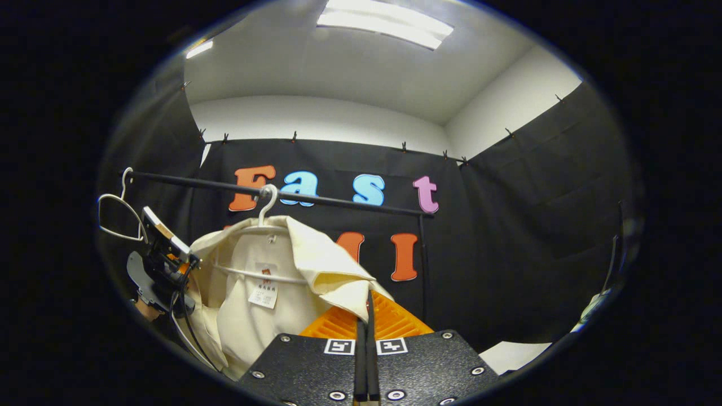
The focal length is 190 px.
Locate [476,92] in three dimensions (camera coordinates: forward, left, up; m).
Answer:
(1.531, -1.493, 1.701)

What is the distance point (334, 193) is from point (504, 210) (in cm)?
113.5

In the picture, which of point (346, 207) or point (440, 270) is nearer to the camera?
point (346, 207)

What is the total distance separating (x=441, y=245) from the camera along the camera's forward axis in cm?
104.2

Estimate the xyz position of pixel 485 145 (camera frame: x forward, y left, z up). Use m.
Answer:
(1.526, -1.344, 0.762)

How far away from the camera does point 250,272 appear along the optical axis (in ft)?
0.87

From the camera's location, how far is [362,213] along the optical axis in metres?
1.04

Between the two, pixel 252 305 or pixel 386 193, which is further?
pixel 386 193

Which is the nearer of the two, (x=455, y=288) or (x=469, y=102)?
(x=455, y=288)

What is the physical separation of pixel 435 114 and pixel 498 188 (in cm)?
171.7

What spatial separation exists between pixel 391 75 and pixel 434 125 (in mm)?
1045

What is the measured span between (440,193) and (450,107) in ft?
5.73

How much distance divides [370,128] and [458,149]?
1.13 meters

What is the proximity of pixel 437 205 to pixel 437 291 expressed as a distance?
0.64 meters

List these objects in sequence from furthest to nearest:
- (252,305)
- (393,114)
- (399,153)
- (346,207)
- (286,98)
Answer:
(393,114) > (286,98) > (399,153) > (346,207) > (252,305)

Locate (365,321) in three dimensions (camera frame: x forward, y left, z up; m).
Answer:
(0.092, -0.002, -0.081)

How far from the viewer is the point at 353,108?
1.94m

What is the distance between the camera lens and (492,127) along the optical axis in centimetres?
141.6

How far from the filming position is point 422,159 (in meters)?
1.26

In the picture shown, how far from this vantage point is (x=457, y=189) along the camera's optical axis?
1233mm

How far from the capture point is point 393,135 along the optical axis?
191.0 centimetres

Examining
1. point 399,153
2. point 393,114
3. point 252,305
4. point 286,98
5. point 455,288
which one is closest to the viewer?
point 252,305

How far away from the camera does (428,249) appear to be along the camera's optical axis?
3.342ft
